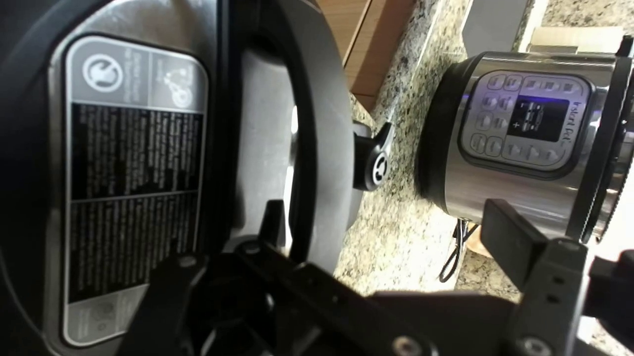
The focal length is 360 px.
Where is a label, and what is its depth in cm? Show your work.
Location: (137, 85)
Edge pixels: (66, 191), (200, 192)
Size in the image = sqrt((200 - 66)**2 + (192 - 191)**2) = 134 px
Real size ~ 4.5 cm
Depth = focal length * real size / size in the image = 360 * 4.5 / 134 = 12.1 cm
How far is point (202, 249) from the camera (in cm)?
15.5
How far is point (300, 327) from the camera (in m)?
0.098
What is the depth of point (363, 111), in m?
0.341
